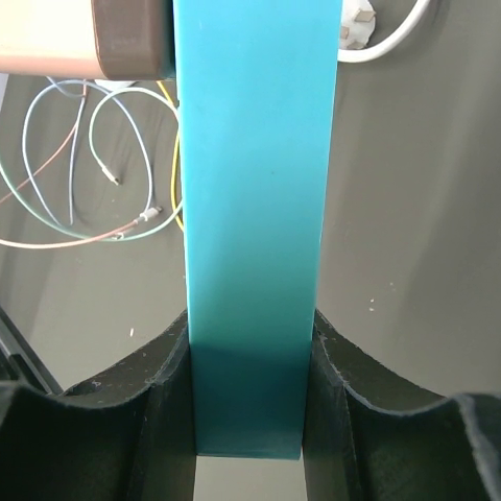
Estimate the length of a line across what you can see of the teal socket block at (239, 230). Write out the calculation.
Real size ~ 2.9 cm
Endpoints: (186, 230), (320, 230)
Size in the image = 320 - 186 = 134 px
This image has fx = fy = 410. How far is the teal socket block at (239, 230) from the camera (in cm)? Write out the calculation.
Depth = focal length * real size / size in the image = 410 * 2.9 / 134 = 8.9 cm
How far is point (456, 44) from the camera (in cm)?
22.3
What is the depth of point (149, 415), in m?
0.07
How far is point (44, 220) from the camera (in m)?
0.54
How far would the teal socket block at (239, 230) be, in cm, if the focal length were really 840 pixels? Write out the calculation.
Depth = focal length * real size / size in the image = 840 * 2.9 / 134 = 18.2 cm
